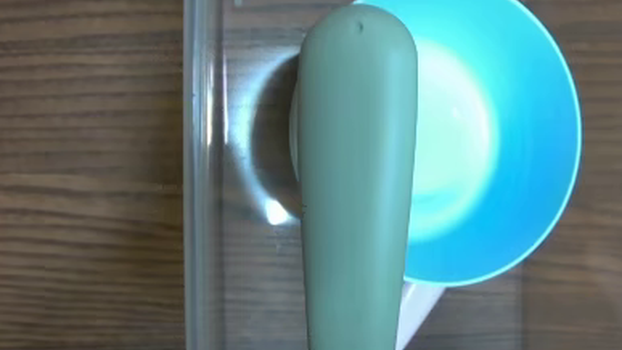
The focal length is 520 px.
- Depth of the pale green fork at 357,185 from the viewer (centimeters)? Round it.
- The pale green fork at 357,185 sits about 8 cm away.
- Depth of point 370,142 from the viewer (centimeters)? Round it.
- Point 370,142 sits about 8 cm away.
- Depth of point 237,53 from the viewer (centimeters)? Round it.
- Point 237,53 sits about 25 cm away.
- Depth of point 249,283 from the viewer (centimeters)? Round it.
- Point 249,283 sits about 25 cm away.
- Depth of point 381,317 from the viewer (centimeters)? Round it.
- Point 381,317 sits about 8 cm away.
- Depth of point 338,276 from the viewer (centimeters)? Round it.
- Point 338,276 sits about 8 cm away.
